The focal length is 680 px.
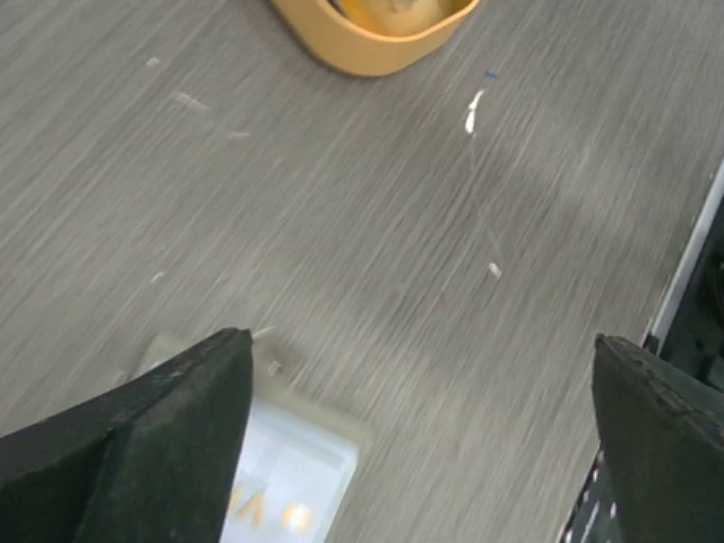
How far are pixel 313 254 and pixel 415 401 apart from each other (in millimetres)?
85

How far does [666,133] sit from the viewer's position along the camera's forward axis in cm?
41.4

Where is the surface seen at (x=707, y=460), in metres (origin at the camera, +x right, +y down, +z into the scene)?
(0.045, 0.024, 0.084)

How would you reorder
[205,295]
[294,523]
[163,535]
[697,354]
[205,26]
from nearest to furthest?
1. [163,535]
2. [294,523]
3. [205,295]
4. [205,26]
5. [697,354]

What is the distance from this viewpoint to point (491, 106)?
0.379 metres

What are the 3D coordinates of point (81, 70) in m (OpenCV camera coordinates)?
(-0.125, -0.090, 0.318)

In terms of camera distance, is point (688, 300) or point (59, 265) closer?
point (59, 265)

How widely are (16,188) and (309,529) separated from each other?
0.187 m

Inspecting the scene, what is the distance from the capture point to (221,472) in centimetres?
13.0

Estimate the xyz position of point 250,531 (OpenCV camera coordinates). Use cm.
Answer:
(-4.4, 10.3, 27.7)

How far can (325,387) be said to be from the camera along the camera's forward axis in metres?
0.313

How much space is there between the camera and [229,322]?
30.9 cm

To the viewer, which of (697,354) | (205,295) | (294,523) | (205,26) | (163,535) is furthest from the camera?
(697,354)

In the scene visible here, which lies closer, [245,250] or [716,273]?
[245,250]

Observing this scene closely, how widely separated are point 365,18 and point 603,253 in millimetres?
183

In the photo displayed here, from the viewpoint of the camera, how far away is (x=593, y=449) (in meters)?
0.344

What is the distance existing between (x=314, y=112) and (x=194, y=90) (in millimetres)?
58

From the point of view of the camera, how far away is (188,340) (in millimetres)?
302

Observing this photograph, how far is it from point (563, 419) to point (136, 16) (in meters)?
0.288

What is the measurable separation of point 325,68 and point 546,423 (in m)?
0.215

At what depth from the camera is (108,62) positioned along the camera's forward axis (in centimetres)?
32.3

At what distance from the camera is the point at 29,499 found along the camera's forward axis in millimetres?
70
